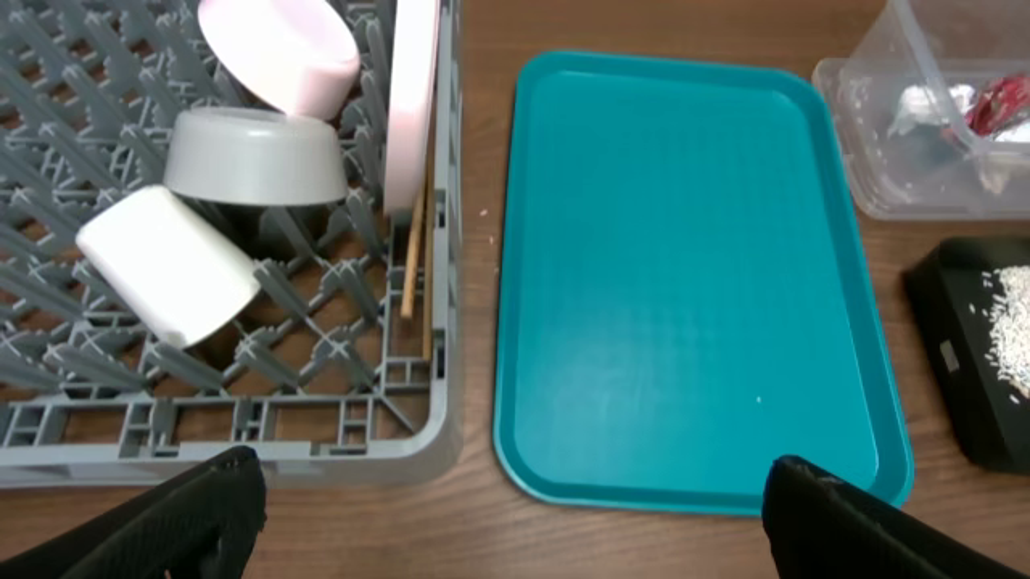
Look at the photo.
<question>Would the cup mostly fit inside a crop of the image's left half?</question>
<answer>yes</answer>
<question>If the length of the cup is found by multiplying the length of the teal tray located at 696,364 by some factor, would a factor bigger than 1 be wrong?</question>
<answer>yes</answer>
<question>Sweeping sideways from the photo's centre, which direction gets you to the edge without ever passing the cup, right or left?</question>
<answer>right</answer>
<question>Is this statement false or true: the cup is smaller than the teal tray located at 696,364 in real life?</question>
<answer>true</answer>
